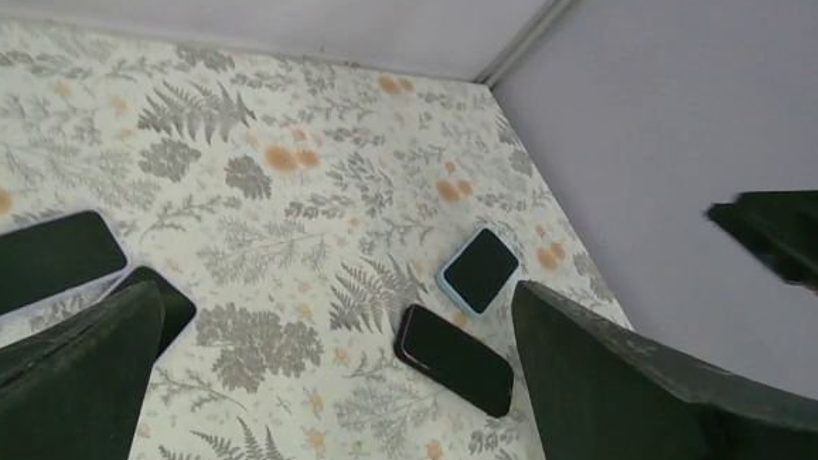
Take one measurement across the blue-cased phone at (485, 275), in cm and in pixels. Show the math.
Physical size ≈ 7.1 cm
Edges: (459, 252), (500, 289)
Apparent size = √((500 − 459)² + (289 − 252)²) = 55 px
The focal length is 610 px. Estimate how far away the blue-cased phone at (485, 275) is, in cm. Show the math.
Distance from the camera = focal length × physical size ÷ apparent size = 610 × 7.1 ÷ 55 = 78.7 cm
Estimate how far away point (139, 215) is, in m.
0.596
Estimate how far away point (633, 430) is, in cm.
8.5
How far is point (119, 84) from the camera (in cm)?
68.1
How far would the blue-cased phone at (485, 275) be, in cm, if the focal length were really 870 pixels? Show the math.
Distance from the camera = focal length × physical size ÷ apparent size = 870 × 7.1 ÷ 55 = 112.3 cm
